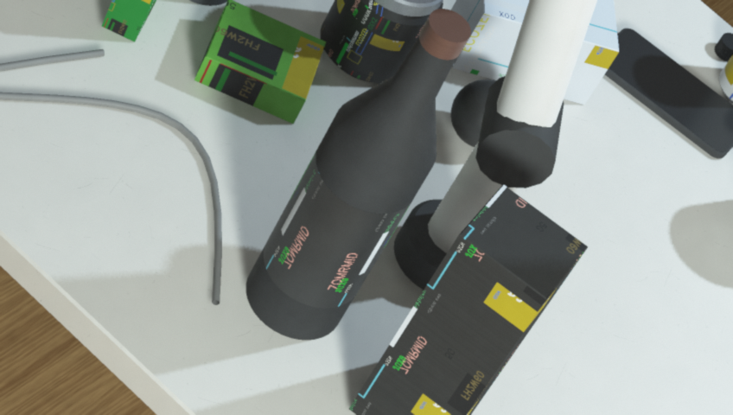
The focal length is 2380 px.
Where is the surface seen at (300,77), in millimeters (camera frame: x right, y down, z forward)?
(-52, -103, 1881)

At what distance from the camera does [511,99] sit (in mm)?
1696

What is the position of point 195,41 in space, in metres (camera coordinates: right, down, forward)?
(-0.137, -0.132, 1.906)

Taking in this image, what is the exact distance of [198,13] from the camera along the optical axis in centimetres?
192.8

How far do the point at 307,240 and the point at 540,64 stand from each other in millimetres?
205

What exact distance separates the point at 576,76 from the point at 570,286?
21.1cm

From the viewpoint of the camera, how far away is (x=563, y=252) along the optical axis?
1603 mm

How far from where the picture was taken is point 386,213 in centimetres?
164.6

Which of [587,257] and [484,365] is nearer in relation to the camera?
[484,365]

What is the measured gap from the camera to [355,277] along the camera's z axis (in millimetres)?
1701

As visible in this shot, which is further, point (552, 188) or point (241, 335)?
point (552, 188)

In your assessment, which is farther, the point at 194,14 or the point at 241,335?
the point at 194,14

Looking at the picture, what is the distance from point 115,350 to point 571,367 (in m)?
0.37

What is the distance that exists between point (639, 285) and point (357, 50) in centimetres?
29.5

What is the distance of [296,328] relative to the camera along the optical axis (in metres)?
1.74

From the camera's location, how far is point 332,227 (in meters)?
1.66

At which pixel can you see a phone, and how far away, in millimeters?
(672, 93), 2073 millimeters

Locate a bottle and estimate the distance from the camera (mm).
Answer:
(355, 191), 1628 mm

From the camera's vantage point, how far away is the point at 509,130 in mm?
1698
